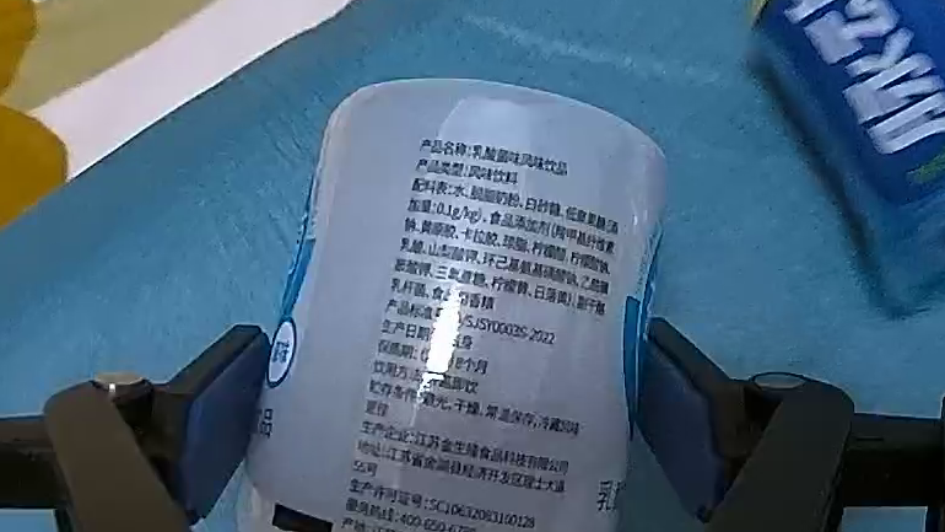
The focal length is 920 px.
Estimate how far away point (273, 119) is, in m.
0.262
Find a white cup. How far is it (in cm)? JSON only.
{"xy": [470, 339], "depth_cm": 12.0}
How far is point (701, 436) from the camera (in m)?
0.107
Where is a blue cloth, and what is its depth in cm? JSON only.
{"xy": [176, 167], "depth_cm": 26.1}
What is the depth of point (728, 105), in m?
0.250
